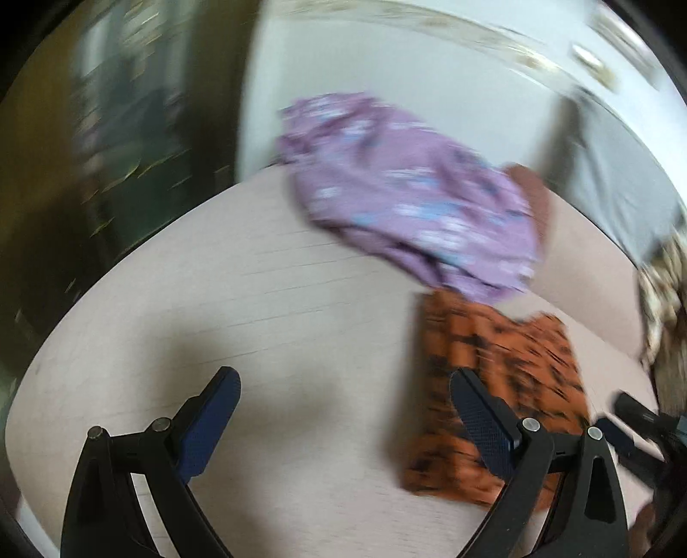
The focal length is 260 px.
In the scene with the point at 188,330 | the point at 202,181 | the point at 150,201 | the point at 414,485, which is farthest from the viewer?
the point at 202,181

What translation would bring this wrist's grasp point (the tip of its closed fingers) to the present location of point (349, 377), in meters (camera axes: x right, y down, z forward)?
(0.007, 0.042, 0.101)

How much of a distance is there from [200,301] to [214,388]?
0.192 metres

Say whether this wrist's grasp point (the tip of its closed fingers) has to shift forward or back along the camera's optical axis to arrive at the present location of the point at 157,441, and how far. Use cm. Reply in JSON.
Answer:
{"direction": "back", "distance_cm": 7.6}

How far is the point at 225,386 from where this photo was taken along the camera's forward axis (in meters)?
0.093

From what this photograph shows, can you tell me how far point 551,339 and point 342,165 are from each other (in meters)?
0.407

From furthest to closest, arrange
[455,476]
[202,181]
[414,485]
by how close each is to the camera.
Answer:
[202,181], [414,485], [455,476]

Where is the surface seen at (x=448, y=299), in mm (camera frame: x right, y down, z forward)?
(120, 7, 283)

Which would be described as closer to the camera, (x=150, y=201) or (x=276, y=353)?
(x=276, y=353)

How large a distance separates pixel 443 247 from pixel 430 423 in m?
0.224

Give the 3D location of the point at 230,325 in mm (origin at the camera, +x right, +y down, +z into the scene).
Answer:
(-109, 31, 239)

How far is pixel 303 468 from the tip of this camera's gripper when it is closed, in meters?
0.105

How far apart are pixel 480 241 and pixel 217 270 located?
355 mm

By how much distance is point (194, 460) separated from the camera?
6.1cm

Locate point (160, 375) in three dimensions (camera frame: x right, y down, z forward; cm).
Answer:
(-15.8, 7.2, 18.0)

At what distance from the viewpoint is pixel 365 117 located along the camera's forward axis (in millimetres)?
499

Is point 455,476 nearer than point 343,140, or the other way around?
point 455,476

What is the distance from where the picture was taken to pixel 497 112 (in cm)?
50.9

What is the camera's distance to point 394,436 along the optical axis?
0.198 m

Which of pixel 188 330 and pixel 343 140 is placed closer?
pixel 188 330

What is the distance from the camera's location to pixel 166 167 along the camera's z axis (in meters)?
0.553

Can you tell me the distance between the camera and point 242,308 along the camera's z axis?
256mm

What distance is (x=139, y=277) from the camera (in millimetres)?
247

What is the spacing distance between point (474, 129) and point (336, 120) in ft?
1.313

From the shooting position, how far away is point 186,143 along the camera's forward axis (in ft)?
1.876

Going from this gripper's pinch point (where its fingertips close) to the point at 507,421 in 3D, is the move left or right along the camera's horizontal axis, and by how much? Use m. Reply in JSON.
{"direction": "right", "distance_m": 0.054}

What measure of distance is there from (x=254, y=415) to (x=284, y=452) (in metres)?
0.039
